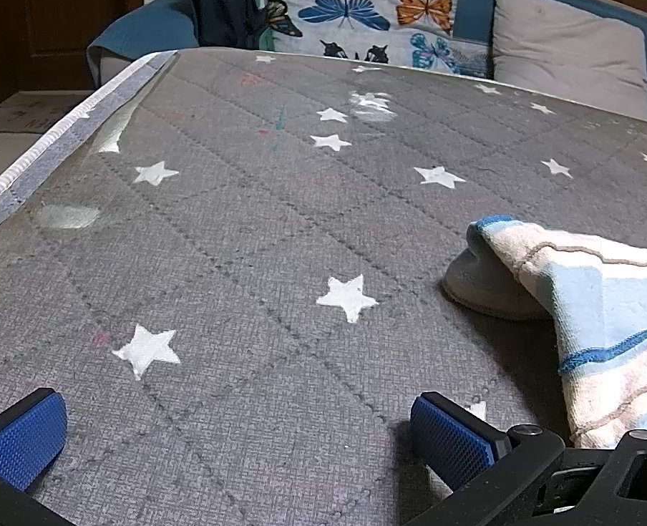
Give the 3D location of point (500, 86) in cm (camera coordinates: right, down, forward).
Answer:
(17.3, -16.6, 47.3)

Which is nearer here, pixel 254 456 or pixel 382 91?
pixel 254 456

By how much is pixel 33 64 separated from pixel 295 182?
237.9cm

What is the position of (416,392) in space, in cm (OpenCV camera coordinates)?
(3.1, 4.2, 16.9)

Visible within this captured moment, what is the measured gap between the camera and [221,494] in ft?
0.43

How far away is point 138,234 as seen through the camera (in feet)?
0.73

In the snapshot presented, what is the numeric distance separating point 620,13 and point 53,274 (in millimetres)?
2029

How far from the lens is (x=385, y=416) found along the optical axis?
0.16 metres

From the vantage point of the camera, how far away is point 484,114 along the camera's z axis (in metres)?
0.40

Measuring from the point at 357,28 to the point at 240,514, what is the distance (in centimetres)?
151.9

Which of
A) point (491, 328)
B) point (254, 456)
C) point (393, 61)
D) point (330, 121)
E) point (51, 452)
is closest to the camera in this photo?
point (51, 452)

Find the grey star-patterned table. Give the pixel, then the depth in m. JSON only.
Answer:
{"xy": [242, 202], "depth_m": 0.252}

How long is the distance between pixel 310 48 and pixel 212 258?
1356 millimetres

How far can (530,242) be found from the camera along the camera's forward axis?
193mm

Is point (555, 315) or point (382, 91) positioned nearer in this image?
point (555, 315)

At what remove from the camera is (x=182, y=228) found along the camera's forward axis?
22.9cm

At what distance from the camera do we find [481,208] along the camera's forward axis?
0.27 metres

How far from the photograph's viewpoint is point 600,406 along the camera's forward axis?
15.0cm
